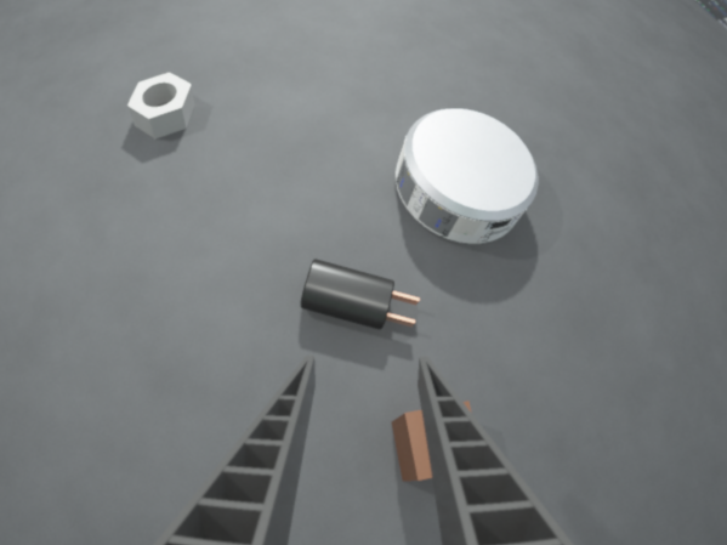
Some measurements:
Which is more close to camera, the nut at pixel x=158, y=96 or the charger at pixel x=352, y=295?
the charger
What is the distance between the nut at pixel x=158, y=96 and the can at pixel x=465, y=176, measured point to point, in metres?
around 0.212 m
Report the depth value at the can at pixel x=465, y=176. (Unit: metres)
around 0.258 m
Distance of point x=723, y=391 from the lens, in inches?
around 10.3 in
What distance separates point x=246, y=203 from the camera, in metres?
around 0.271 m
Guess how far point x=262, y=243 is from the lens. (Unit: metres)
around 0.261 m
